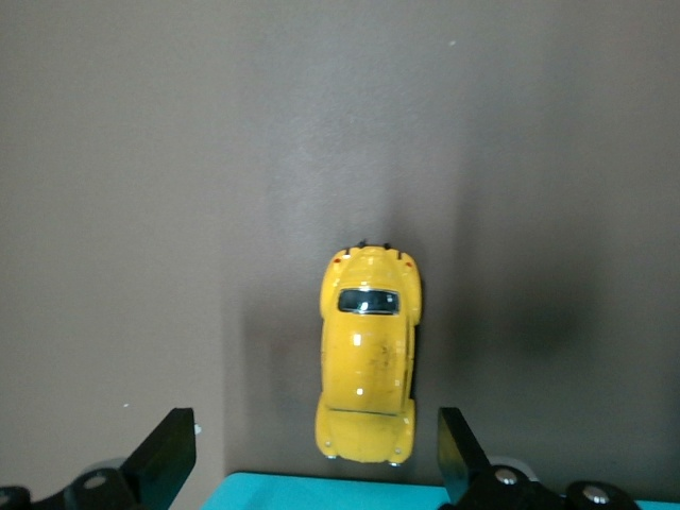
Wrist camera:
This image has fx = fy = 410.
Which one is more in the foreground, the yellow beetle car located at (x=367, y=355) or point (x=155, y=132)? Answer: the yellow beetle car located at (x=367, y=355)
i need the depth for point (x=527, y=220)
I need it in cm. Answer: approx. 17.9 cm
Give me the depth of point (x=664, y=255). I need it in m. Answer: approx. 0.174 m
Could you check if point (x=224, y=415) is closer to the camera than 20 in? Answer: yes
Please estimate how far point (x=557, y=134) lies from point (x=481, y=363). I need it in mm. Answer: approx. 106 mm
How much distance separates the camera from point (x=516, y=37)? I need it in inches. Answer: approx. 6.6 in
